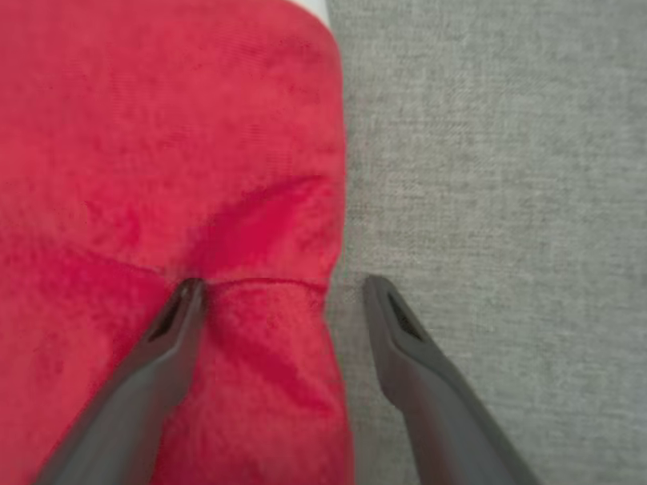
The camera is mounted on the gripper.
<question>I want to know how far the spot at (499, 354) is from the camera. No need to be exact.</question>
<answer>Around 10 centimeters</answer>
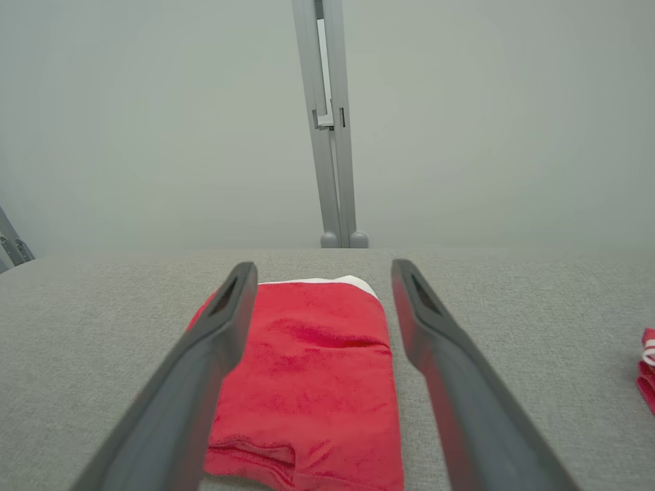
<question>I want to know how far the spot at (59, 313) is from the camera. No need to be exact.</question>
<answer>Around 38 centimeters</answer>
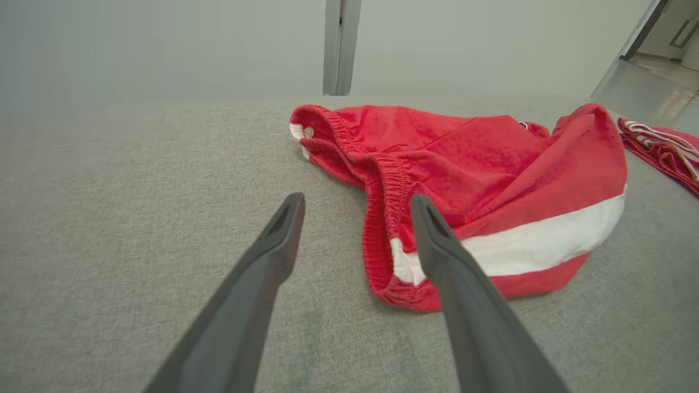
<question>I want to know how far the spot at (625, 209) is from the camera. No need to be exact.</question>
<answer>Around 26 centimeters</answer>
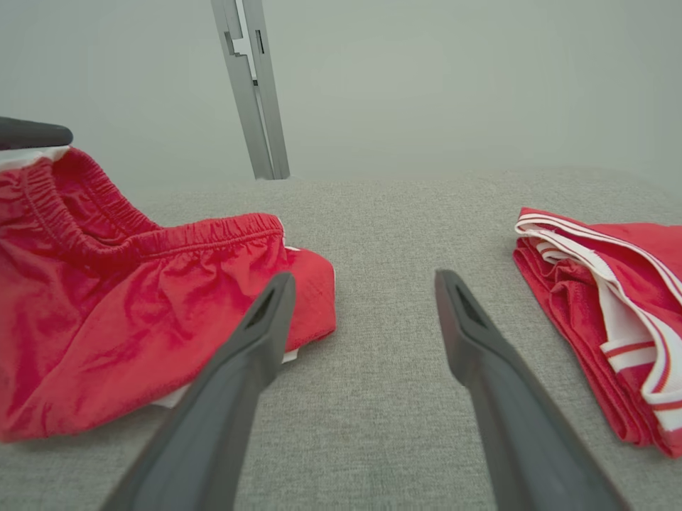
<question>I want to know how far the spot at (558, 172) is from the camera. No need to be exact.</question>
<answer>Around 40 centimeters</answer>
